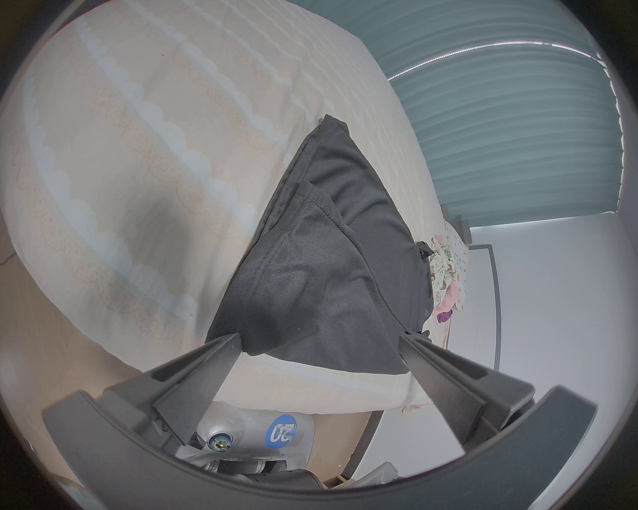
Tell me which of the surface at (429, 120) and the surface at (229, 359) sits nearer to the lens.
The surface at (229, 359).
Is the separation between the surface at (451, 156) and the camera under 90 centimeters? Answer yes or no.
No.
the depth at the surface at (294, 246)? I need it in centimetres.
~14.5 centimeters.
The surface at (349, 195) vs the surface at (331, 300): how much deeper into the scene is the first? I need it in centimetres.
~4.9 centimeters.
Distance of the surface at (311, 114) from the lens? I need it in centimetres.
~18.4 centimeters.
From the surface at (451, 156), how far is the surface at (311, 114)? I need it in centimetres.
~169.9 centimeters.
